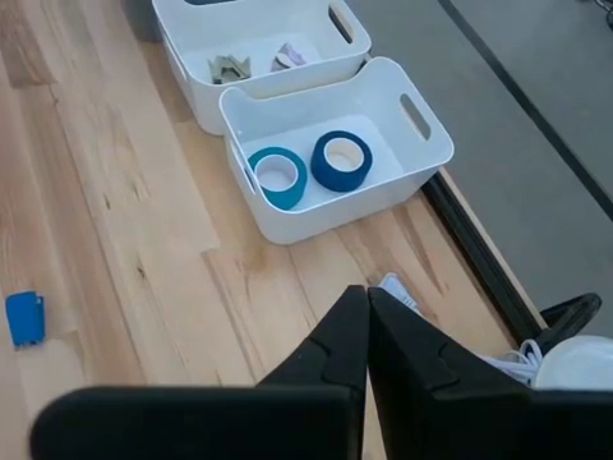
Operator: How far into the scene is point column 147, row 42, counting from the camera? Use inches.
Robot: 19.1 inches.
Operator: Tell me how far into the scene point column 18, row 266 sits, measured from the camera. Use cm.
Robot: 35.5 centimeters.
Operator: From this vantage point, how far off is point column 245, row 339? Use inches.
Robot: 14.1 inches.
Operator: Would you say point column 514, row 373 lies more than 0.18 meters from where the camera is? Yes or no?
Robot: Yes.
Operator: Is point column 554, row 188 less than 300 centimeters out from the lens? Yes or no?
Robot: Yes.
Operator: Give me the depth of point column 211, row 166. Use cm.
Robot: 42.9 centimeters.
